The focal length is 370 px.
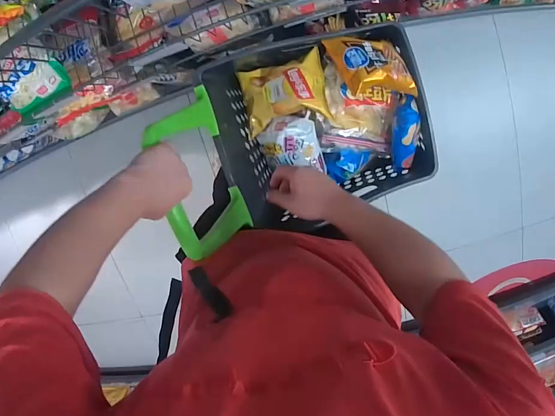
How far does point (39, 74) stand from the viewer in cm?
58.7

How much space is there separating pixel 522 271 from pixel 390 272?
137.7cm

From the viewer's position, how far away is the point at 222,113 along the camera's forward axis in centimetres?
73.2

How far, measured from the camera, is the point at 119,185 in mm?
386

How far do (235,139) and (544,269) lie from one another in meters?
1.535

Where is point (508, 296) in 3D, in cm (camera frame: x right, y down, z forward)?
(103.4, 39.6, 137.8)

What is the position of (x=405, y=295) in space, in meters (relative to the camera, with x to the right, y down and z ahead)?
(0.157, 0.107, 0.425)

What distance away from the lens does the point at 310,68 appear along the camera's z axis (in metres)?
0.749

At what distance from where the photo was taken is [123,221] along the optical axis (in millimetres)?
383

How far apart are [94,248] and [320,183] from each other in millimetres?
330

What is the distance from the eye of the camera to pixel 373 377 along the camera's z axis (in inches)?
10.02

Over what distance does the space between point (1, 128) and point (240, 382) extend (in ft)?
2.713

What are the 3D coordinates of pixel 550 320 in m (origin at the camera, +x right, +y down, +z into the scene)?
(1.202, 0.492, 1.232)

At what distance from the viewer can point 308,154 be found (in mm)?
842

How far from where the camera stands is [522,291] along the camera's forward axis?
1.374 meters

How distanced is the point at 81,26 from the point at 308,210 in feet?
2.159

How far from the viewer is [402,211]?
1.317 metres
